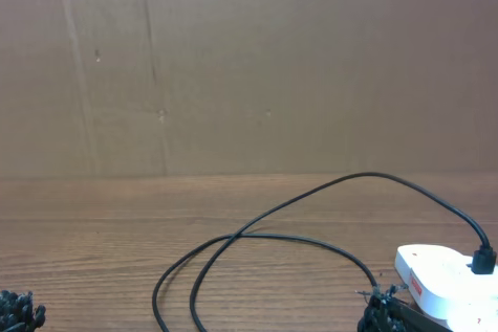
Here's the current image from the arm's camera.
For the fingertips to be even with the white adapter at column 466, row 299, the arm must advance 133 millimeters.
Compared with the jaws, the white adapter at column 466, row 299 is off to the right.
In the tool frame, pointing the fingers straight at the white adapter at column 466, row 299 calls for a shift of 208 millimeters to the right and 119 millimeters down.
